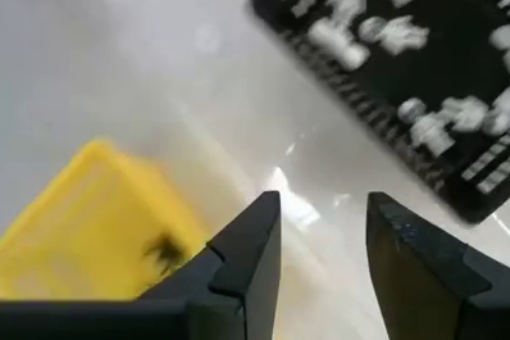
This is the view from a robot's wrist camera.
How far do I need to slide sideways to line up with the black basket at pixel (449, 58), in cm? Right by 7.9 centimetres.
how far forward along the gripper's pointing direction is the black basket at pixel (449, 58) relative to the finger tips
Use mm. Around 146 millimetres.
